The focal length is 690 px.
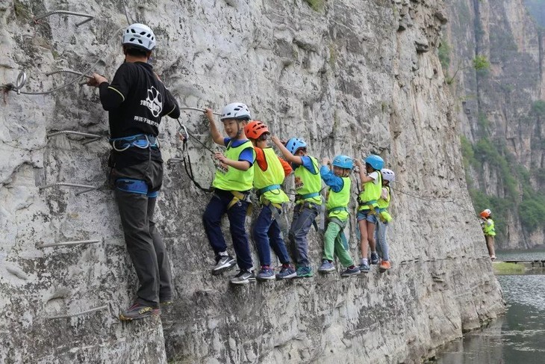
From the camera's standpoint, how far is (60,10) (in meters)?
6.19

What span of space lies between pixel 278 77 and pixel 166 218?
3.61m

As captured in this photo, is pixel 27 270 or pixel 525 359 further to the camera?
pixel 525 359

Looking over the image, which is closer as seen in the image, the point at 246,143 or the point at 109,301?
the point at 109,301

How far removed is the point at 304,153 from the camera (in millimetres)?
9727

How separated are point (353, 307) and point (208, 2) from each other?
541 centimetres

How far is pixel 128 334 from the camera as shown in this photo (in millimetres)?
6227

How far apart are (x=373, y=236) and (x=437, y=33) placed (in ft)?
33.8

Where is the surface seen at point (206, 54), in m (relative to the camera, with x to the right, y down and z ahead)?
(-0.80, -1.54, 8.38)

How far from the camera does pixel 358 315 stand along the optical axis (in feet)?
37.1

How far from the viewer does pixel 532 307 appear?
2292cm

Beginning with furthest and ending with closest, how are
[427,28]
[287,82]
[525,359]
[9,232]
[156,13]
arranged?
[427,28] > [525,359] > [287,82] > [156,13] > [9,232]

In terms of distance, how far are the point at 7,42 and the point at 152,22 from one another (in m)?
2.08

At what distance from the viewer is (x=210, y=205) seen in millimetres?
7723

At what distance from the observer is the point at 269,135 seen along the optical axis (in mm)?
8734

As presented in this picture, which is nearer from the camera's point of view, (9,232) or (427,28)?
(9,232)

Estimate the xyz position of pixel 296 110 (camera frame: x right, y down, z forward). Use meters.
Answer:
(0.35, -1.06, 10.33)

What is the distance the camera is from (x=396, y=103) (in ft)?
51.2

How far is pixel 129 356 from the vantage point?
20.3 ft

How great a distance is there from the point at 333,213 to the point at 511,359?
20.6 feet

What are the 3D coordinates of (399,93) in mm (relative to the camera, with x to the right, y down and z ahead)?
(2968, -2066, 16250)

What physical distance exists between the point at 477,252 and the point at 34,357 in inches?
711

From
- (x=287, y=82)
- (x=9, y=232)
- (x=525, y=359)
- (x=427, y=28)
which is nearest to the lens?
(x=9, y=232)
